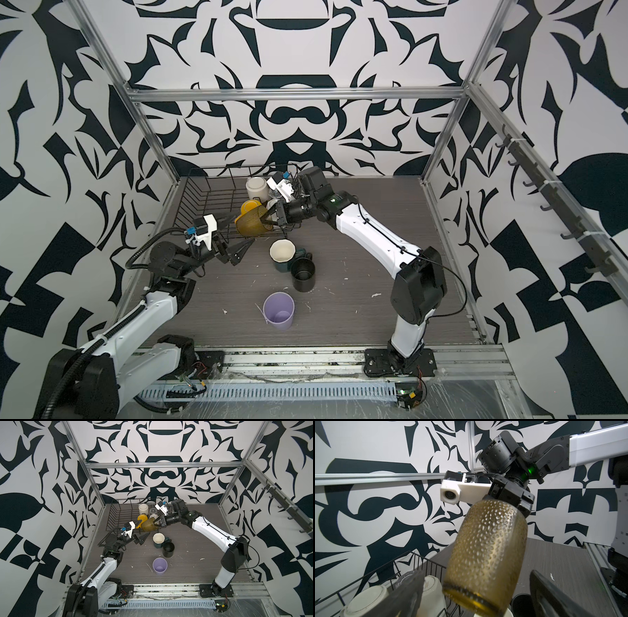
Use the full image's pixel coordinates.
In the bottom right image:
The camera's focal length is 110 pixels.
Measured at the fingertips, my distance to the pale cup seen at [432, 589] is 232 millimeters.
